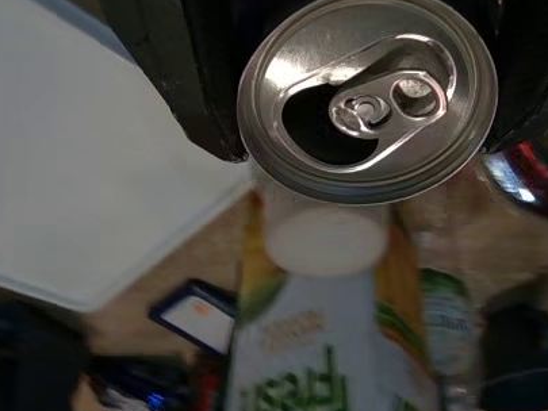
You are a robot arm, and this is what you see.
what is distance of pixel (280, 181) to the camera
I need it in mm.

96mm.

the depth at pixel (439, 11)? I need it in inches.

2.9in.

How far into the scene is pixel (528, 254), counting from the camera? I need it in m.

0.395m.

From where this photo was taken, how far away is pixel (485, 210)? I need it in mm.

353mm.

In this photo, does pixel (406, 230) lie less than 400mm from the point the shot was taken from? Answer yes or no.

Yes.

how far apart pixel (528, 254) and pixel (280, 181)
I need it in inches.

14.1in.

